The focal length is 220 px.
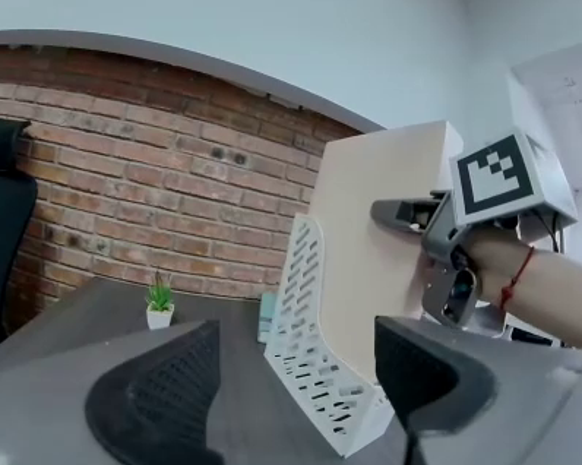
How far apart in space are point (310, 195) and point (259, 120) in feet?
1.001

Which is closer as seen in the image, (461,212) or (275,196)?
(461,212)

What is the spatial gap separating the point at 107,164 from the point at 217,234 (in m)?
0.399

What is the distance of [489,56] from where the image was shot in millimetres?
804

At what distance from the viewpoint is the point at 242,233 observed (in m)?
0.694

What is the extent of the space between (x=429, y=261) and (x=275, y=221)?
1.823 ft

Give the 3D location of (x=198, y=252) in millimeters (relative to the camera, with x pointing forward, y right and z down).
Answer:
(657, -284, 62)

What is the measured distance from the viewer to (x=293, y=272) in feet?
1.298

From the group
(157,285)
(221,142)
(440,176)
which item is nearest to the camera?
(440,176)

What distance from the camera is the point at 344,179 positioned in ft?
1.080

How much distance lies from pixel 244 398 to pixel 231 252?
17.39 inches

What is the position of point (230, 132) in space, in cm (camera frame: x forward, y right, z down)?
(64.4, -19.4, -31.2)

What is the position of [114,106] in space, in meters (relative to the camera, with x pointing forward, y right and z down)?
(0.518, -0.547, -0.372)

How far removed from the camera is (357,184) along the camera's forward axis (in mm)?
304

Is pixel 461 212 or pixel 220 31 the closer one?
pixel 461 212

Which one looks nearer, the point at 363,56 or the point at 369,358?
the point at 369,358

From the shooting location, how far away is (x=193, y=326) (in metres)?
0.081

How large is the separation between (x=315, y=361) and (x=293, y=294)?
0.119 metres

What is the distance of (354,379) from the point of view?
24.6cm

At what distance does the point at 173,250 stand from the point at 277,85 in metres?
0.582

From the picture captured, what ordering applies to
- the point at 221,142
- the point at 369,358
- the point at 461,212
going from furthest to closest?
the point at 221,142
the point at 369,358
the point at 461,212

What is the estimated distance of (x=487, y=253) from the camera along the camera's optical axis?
13.9cm

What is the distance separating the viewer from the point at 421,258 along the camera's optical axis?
0.691 ft
